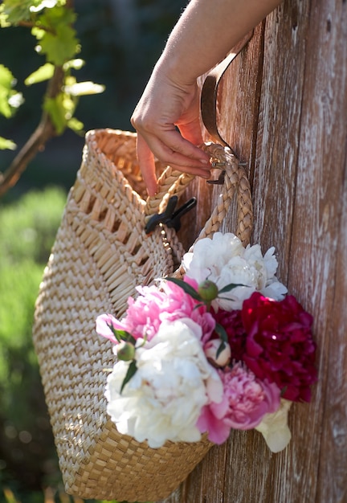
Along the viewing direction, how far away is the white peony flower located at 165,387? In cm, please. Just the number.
112.3
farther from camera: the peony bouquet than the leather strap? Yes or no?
No
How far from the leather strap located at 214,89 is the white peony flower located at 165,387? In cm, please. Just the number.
43.9
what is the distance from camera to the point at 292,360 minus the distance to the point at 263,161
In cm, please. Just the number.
-18.2
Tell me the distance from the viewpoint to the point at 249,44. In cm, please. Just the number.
142.0
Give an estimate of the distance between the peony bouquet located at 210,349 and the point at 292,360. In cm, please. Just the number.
9.1
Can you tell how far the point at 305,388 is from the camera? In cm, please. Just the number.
119.8
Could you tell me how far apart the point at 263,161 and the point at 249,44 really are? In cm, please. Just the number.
16.8
